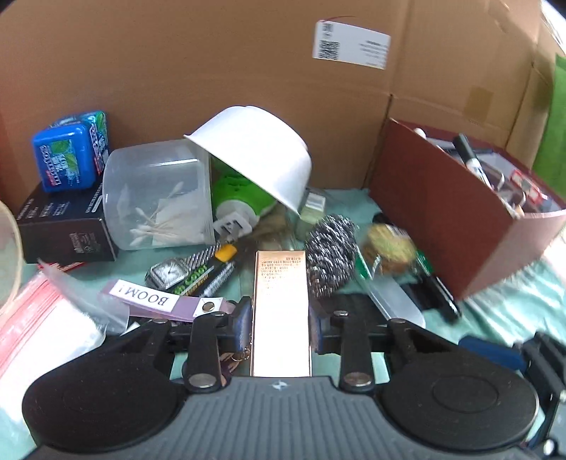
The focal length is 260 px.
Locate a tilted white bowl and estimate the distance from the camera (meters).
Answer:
[258, 152], 0.168 meters

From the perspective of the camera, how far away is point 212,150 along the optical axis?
160mm

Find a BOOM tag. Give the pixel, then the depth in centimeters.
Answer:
[145,295], 15.0 centimeters

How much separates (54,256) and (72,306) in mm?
66

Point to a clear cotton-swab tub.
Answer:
(159,198)

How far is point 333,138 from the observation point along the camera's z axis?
0.27 meters

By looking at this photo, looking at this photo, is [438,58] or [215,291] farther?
[438,58]

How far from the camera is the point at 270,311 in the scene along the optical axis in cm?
11.5

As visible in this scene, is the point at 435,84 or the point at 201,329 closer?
the point at 201,329

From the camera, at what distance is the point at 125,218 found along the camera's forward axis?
169 millimetres

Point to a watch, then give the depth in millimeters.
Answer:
(170, 271), 188 millimeters

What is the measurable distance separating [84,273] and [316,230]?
19.9 cm

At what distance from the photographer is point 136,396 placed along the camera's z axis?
0.05 metres

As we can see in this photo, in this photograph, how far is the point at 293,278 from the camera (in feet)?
0.42

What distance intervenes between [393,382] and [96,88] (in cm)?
28.2

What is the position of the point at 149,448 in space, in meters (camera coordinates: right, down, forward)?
(-0.026, 0.041, 0.035)

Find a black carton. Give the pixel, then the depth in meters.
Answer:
(64, 226), 0.146 meters

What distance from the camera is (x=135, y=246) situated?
0.644ft

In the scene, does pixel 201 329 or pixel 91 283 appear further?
pixel 91 283

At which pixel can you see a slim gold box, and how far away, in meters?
(281, 304), 0.118 meters

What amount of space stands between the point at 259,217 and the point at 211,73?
0.451ft

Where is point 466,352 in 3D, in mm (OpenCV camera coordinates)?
(58, 35, 61)

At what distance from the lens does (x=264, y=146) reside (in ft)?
0.56
